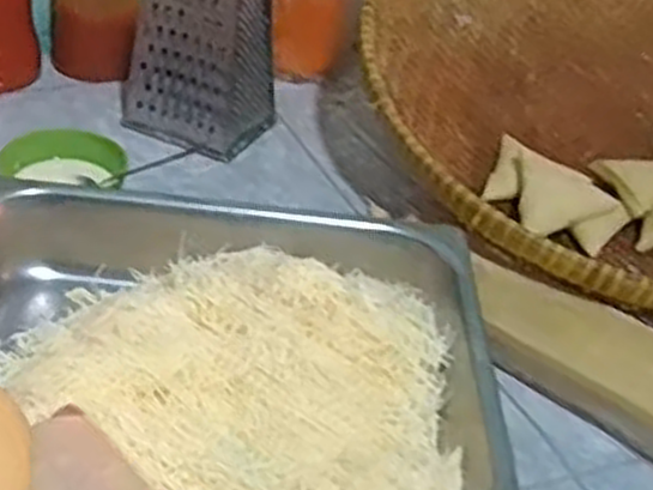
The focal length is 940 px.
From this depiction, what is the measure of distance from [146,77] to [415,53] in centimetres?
22.4

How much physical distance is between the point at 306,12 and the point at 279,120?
11.4 cm

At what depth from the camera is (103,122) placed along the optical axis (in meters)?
0.83

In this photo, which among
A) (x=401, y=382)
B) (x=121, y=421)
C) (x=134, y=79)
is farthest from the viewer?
(x=134, y=79)

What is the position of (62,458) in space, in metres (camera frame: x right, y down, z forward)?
(-0.078, 0.063, 0.267)

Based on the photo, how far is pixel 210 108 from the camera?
76.2 cm

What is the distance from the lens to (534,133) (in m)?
0.81

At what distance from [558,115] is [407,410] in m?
0.38

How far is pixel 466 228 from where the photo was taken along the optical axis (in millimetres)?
641

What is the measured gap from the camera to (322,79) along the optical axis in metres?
0.89

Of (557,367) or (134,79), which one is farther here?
(134,79)

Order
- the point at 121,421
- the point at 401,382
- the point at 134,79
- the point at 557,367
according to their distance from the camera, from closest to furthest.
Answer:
the point at 121,421 → the point at 401,382 → the point at 557,367 → the point at 134,79

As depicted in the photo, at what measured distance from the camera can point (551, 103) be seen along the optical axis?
0.83 meters

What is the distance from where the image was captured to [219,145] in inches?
30.38

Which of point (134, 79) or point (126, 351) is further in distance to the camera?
point (134, 79)

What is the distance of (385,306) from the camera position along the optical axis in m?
0.57

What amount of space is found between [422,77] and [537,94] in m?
0.10

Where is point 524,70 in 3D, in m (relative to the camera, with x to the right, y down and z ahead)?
(0.160, -0.146, 0.839)

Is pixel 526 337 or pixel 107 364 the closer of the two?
pixel 107 364

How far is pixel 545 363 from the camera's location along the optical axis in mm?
603

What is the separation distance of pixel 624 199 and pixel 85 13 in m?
0.49

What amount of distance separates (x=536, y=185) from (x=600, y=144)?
0.12 meters

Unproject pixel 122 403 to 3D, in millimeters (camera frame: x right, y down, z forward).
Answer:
(-110, 85, 493)
